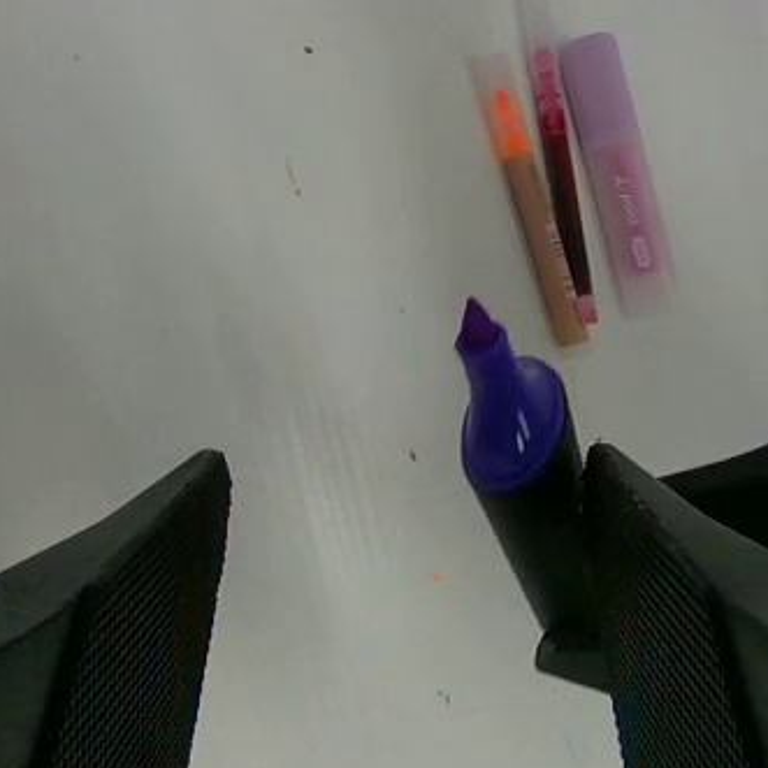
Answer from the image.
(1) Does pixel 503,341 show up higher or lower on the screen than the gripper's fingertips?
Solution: Higher
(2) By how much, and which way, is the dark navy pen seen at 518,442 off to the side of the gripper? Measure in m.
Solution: 0.018 right
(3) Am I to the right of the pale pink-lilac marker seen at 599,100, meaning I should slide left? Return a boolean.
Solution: False
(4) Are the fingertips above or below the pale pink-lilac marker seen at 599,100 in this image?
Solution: Below
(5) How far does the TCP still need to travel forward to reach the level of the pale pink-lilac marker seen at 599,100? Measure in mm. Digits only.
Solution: 234
